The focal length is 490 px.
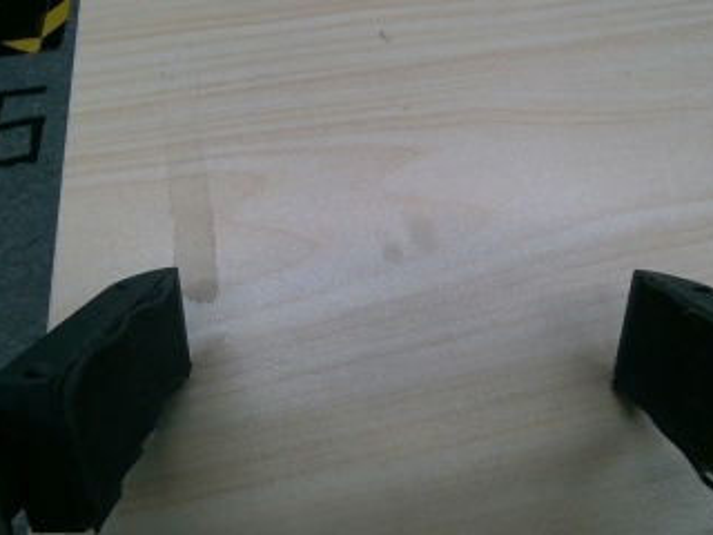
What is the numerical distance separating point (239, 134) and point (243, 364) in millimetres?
62

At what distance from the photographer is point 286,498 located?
0.087 meters

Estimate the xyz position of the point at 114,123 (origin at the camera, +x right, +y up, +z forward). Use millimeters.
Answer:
(-65, 39, 130)

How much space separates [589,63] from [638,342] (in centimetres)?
9.4

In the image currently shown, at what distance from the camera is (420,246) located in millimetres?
111

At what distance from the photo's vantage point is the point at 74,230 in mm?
115

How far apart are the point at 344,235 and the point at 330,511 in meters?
0.058

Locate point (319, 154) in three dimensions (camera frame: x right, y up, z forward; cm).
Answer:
(-0.9, 2.9, 12.4)

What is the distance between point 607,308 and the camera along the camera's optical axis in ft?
0.339

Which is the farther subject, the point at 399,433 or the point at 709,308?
the point at 399,433

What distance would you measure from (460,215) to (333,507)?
0.225 ft

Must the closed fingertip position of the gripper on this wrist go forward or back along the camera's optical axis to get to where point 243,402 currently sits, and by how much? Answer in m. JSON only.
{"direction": "back", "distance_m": 0.018}

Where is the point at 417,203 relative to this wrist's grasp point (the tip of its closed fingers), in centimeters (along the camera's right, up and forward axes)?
(0.5, 2.3, 0.3)

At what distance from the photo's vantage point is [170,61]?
14.1 centimetres

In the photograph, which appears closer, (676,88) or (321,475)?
(321,475)

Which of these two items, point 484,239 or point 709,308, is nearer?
point 709,308

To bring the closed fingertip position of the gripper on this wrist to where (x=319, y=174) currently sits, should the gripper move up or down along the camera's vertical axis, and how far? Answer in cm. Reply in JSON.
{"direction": "up", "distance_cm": 3.1}

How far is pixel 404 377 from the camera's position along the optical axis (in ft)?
0.318

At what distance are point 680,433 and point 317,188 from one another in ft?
0.286

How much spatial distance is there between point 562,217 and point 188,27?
0.123 meters

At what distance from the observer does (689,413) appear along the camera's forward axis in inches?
2.82

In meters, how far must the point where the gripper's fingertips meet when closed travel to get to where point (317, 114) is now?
0.055

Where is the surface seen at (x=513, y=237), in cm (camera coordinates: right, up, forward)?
(3.6, 0.7, 11.2)

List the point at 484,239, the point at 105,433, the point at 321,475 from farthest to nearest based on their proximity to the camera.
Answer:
the point at 484,239
the point at 321,475
the point at 105,433

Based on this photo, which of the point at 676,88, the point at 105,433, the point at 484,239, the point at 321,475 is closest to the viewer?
the point at 105,433

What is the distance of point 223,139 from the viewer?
127 mm

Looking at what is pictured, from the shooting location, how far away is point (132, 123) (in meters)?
0.130
